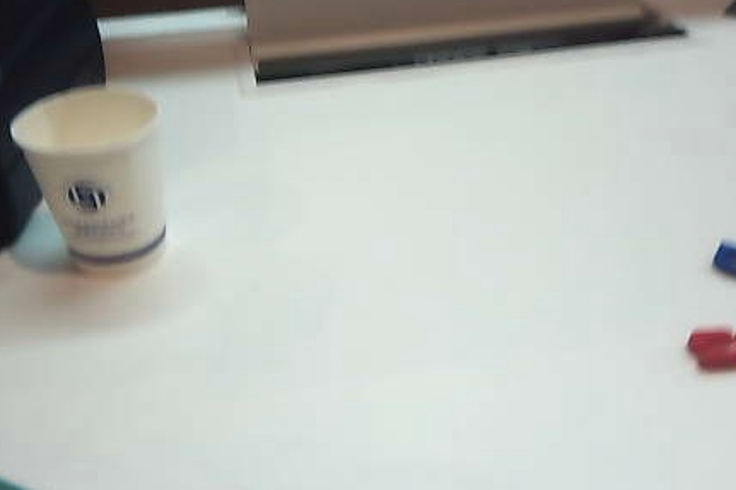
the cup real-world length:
0.098 m
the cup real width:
0.060 m
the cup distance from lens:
0.385 m
